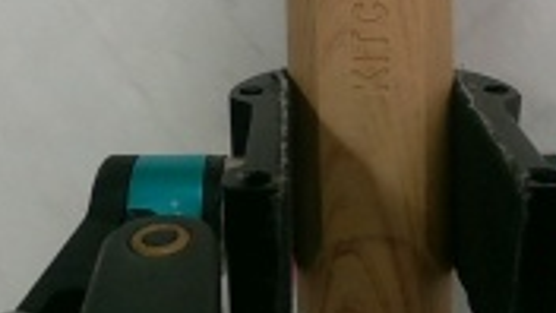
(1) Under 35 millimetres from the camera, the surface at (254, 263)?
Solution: No
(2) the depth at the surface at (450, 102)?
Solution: ~89 millimetres
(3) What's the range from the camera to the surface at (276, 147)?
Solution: ~75 millimetres
